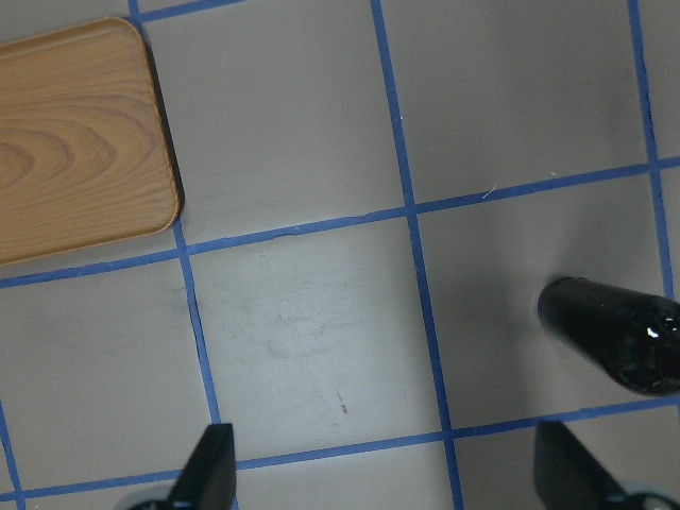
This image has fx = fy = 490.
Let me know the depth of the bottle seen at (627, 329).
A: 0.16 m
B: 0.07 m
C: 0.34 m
C: 0.34 m
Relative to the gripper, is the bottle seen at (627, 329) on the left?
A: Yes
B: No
B: No
